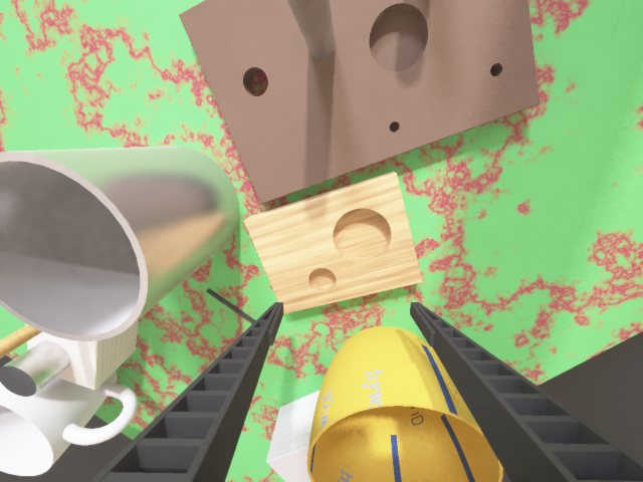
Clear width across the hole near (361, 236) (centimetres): 3.7
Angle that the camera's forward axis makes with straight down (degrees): 21
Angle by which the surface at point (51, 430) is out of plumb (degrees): 2
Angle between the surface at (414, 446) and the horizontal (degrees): 79
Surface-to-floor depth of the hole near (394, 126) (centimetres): 0.6
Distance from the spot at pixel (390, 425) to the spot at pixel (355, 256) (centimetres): 14.3
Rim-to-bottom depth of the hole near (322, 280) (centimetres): 0.8
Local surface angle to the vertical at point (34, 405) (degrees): 2
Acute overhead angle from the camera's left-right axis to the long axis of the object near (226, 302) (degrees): 38
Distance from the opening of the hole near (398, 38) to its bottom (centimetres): 0.8
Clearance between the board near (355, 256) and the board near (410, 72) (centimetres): 0.7
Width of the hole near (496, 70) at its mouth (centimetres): 0.6
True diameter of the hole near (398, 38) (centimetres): 2.9
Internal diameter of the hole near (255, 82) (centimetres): 1.4
